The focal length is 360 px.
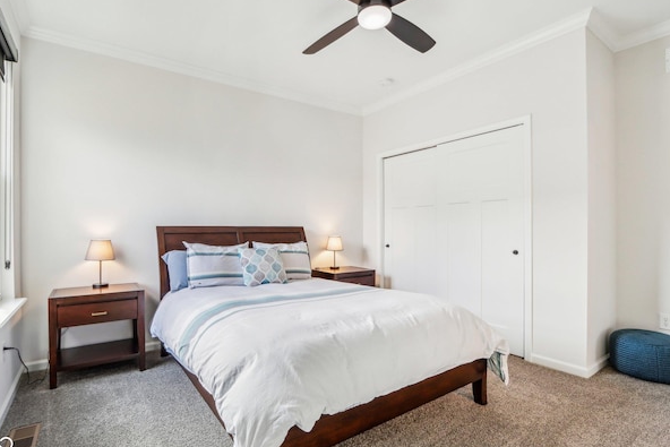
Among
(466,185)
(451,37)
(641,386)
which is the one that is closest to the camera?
(641,386)

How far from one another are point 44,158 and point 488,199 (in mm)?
3980

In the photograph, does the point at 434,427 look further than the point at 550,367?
No

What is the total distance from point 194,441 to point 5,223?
7.00ft

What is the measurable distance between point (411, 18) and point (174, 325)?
9.53ft

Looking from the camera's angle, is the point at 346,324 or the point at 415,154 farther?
the point at 415,154

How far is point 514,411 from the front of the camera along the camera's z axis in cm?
227

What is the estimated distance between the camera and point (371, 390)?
5.65 feet

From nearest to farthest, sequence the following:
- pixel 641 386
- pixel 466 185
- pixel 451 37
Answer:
pixel 641 386 < pixel 451 37 < pixel 466 185

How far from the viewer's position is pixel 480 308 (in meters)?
3.62

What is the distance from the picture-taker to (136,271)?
3.30 m

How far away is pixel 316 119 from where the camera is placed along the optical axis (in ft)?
15.0

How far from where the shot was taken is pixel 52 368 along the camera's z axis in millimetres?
2493

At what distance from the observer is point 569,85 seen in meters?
2.95

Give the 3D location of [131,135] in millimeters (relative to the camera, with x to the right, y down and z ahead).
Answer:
(-1899, -825, 3312)

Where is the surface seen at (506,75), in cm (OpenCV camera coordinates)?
(159, -138, 337)

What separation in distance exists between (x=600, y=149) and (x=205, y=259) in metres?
3.47

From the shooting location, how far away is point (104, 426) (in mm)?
2053

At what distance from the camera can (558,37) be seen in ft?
9.86

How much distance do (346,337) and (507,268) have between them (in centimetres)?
226

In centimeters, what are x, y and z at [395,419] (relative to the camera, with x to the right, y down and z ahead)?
(37, 120, 218)

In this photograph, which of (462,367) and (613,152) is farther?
(613,152)

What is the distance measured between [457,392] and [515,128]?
235 cm
